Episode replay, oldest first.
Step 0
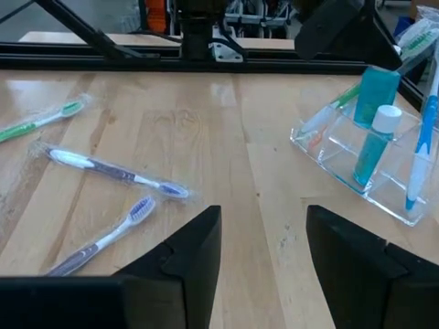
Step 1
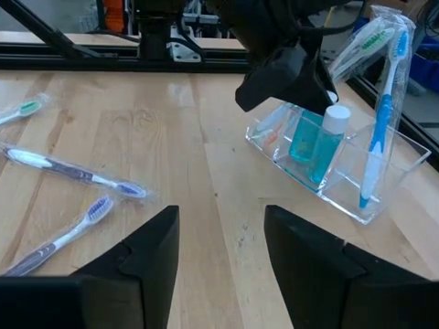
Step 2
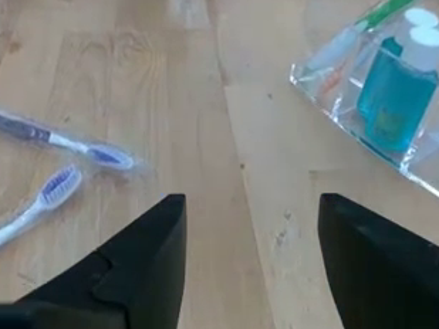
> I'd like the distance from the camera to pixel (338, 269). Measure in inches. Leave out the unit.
3.8
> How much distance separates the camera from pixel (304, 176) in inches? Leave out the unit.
12.7
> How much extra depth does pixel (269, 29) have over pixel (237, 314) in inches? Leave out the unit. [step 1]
1.4
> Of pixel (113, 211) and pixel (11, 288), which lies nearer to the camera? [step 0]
pixel (11, 288)
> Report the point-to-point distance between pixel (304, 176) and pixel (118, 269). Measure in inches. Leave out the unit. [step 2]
10.4
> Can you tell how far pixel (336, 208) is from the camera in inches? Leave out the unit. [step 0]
12.2
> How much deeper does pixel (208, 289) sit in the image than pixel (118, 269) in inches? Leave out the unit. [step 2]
7.5
